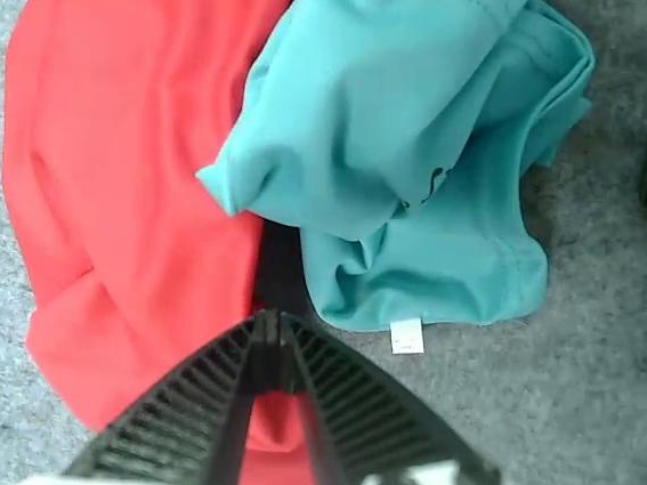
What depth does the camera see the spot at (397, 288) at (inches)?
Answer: Approximately 9.0 in.
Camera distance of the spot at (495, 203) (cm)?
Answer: It's roughly 18.4 cm from the lens.
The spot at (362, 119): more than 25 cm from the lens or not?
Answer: No.
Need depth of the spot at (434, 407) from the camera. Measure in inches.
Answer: Roughly 9.8 in from the viewpoint.
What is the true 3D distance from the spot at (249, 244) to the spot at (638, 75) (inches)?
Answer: Close to 7.0 in.
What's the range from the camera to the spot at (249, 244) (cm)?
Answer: The camera is 18.1 cm from the spot at (249, 244).
